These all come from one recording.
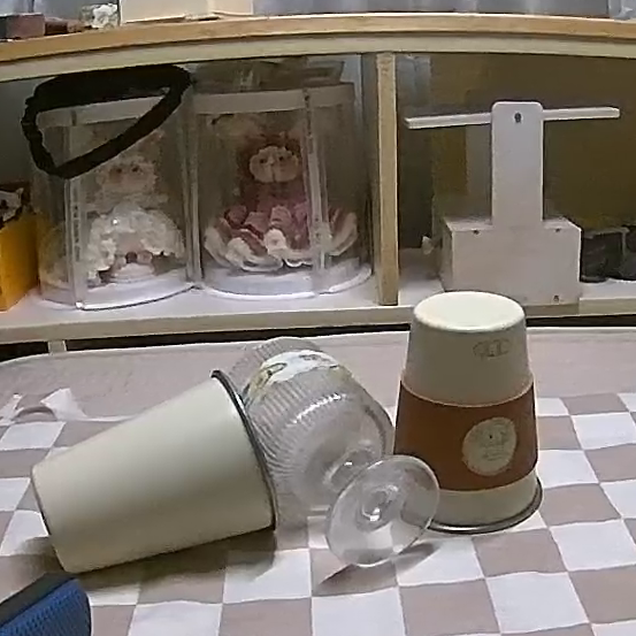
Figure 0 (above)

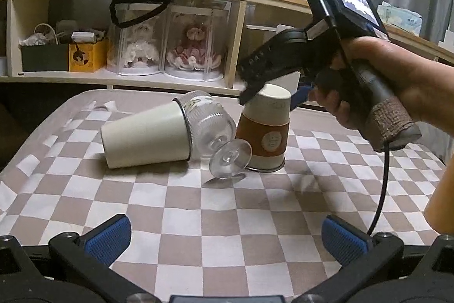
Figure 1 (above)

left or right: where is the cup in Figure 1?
Left
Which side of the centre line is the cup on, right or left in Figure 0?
Right
